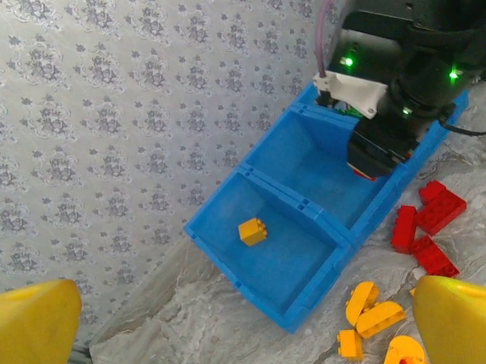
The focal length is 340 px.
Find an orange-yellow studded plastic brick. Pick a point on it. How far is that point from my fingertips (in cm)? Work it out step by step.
Where the fingertips would meet: pixel (244, 297), depth ≈ 9.3 cm
Orange-yellow studded plastic brick: pixel (387, 313), depth ≈ 42.3 cm
Ahead = object depth - fingertip depth = 42.3 - 9.3 = 33.0 cm
Right of the fingertips ≈ 18.7 cm
Down from the fingertips ≈ 14.6 cm
Total distance = √(ahead² + right² + down²) = √(33.0² + 18.7² + 14.6²) = 40.6 cm
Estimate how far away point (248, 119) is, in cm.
75.2
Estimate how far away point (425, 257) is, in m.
0.45
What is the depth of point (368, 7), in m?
0.26
